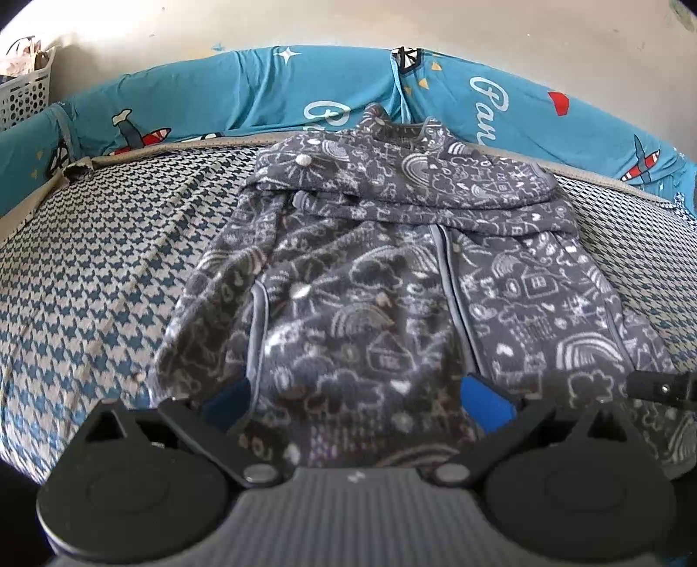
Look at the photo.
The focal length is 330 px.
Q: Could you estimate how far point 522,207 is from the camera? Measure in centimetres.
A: About 31.6 cm from the camera.
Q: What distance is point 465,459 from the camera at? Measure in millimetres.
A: Close to 62 mm.
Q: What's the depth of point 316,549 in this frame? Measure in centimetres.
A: The camera is 4.0 cm from point 316,549.
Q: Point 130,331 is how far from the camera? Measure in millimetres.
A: Around 191 mm.
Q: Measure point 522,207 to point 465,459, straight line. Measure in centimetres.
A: I get 33.0 cm.
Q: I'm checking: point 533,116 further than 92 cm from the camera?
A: Nope.
